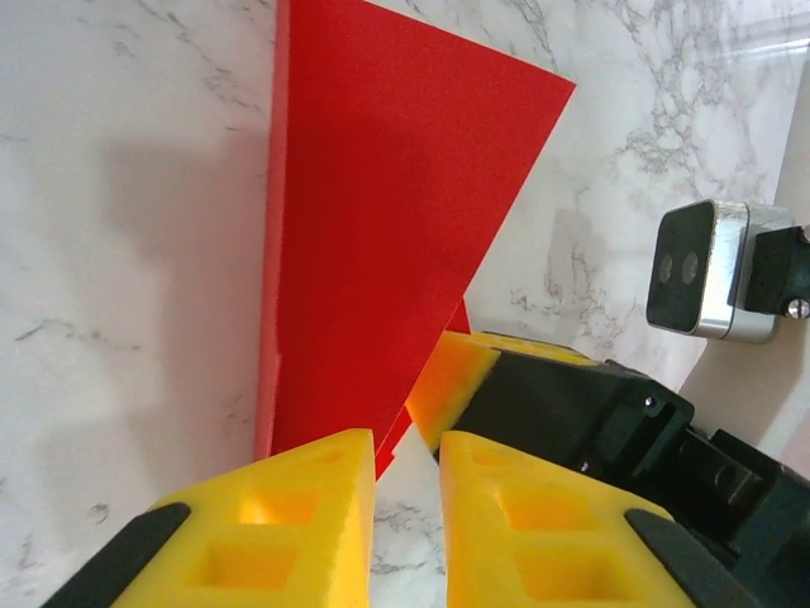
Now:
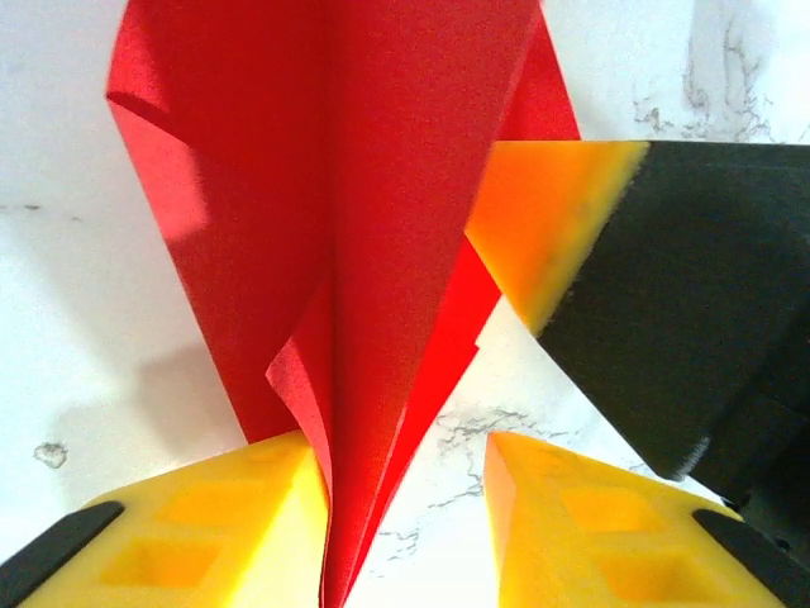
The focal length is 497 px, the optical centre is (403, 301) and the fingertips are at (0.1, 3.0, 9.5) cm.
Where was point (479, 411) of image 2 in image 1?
[386, 504]
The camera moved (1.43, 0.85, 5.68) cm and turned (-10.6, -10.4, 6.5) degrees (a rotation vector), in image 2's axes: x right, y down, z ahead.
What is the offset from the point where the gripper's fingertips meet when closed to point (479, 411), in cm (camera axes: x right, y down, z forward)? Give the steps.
Same point in image 1: (386, 504)
Lens distortion: small, but there's too little parallax to triangulate reliably
Depth by eye ≈ 14.2 cm
Right of the camera = (x − centre x) × depth / focal length = (479 − 403) × 14.2 / 497 = 2.2 cm
Down from the camera = (y − centre y) × depth / focal length = (411 − 301) × 14.2 / 497 = 3.1 cm
From the fingertips = (right, down, depth) − fingertips = (2.2, 3.1, 14.2) − (0.1, 3.0, 9.5) = (2.1, 0.1, 4.7) cm
Between the fingers? no
